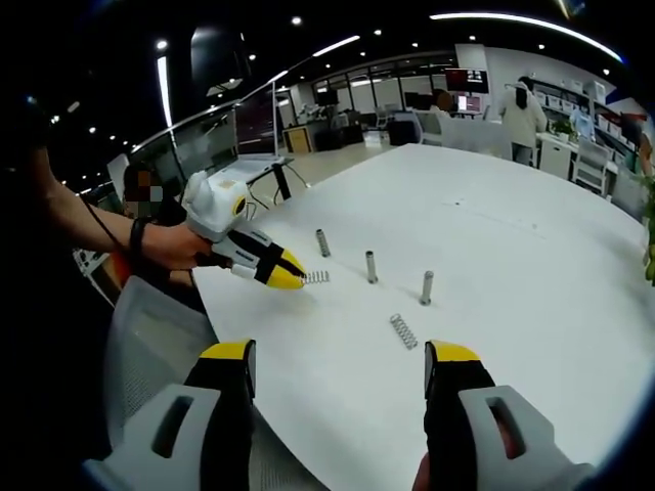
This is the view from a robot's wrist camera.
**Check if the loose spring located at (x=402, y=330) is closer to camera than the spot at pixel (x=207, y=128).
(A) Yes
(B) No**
A

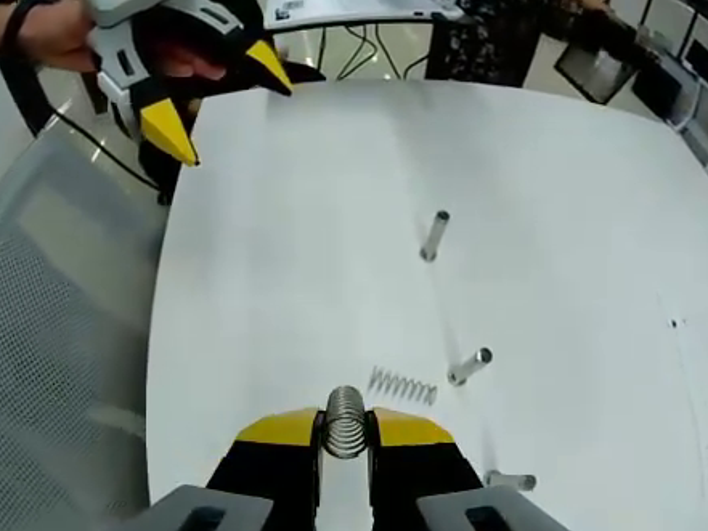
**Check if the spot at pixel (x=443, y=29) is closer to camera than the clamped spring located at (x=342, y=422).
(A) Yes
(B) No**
B

